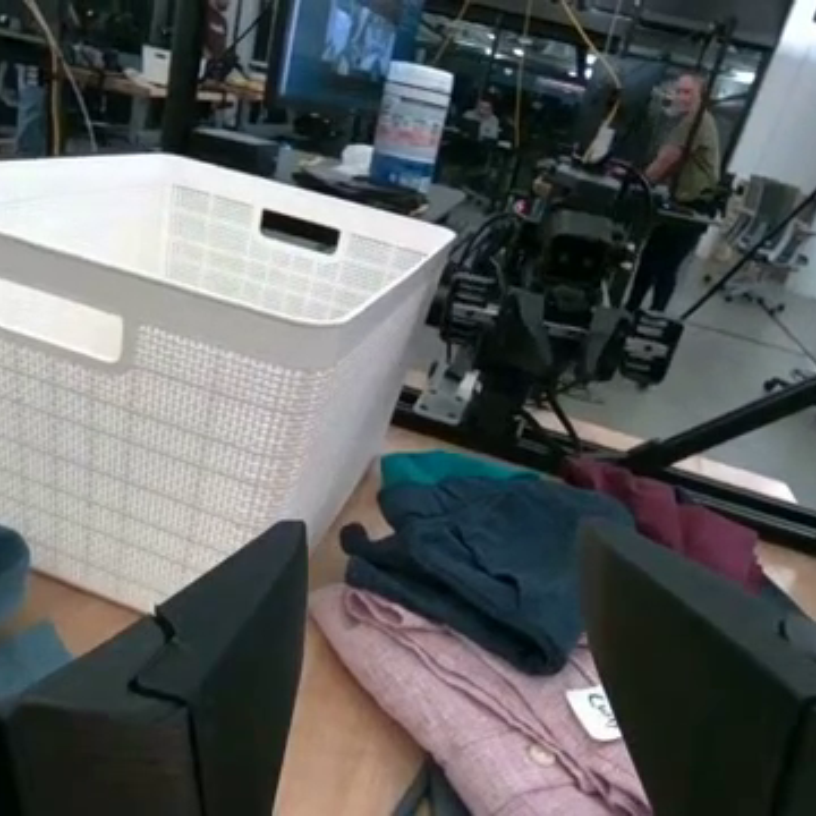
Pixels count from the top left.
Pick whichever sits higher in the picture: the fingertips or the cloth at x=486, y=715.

the fingertips

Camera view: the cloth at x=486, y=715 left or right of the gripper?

right

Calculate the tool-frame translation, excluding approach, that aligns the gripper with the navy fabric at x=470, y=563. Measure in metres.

right by 0.051 m, down by 0.182 m

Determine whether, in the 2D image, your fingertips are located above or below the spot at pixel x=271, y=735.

above

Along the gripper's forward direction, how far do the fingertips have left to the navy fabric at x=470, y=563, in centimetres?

29.4 cm

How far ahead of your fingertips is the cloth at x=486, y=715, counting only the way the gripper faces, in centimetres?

20.8 cm

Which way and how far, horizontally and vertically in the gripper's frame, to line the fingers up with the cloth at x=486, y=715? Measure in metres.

right by 0.050 m, down by 0.221 m

